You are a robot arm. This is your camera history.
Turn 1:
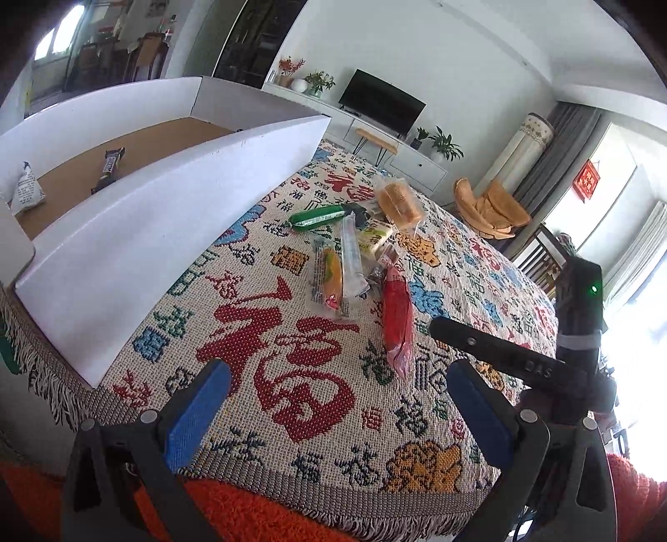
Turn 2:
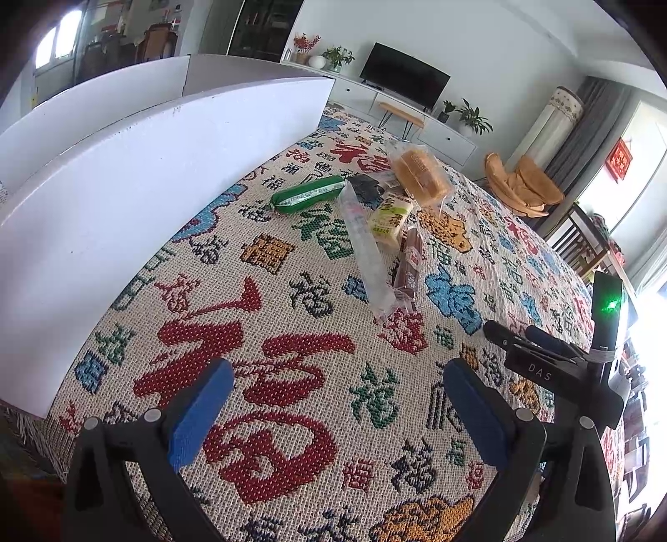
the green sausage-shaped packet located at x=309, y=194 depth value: 230 millimetres
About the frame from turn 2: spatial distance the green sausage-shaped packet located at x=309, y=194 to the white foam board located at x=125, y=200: 162 millimetres
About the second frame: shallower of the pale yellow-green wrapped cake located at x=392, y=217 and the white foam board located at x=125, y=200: The white foam board
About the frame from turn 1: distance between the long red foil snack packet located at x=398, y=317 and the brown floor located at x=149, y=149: 408 millimetres
